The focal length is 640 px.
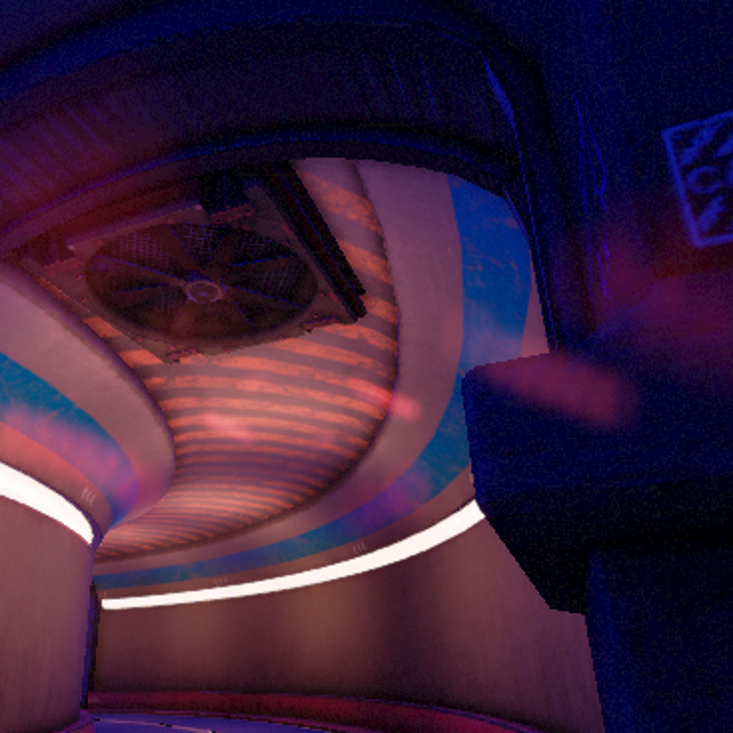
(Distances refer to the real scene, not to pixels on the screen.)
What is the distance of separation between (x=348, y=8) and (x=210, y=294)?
24.2 ft

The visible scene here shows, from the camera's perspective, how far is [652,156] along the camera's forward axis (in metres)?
2.95

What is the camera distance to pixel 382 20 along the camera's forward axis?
24.7 ft

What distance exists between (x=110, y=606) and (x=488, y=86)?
54066 mm

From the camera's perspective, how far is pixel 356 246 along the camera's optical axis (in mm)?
14422

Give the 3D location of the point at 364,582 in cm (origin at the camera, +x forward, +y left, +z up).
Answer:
(3390, 22, -1174)

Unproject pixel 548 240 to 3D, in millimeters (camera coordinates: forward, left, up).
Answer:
(5844, -1529, 1058)

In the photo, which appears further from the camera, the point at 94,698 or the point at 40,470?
the point at 94,698

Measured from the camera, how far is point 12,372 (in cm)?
1521

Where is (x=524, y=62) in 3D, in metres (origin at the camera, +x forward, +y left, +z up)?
(6.69, -1.48, 2.92)

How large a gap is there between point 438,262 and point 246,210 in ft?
13.0

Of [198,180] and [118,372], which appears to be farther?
[118,372]

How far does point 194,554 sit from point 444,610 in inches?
977

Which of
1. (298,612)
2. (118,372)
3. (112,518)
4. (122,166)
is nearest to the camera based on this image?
(122,166)

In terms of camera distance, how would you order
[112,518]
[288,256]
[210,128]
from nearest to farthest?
[210,128] → [288,256] → [112,518]

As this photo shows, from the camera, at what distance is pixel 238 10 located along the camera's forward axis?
8.44 m

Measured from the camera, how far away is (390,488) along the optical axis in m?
28.4

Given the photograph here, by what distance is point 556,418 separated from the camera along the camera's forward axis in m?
1.88

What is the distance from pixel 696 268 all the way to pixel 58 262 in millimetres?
12353

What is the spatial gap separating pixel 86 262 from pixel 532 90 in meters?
9.42

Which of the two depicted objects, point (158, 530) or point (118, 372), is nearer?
point (118, 372)

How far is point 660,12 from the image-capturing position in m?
3.22

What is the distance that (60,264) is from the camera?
1246 centimetres
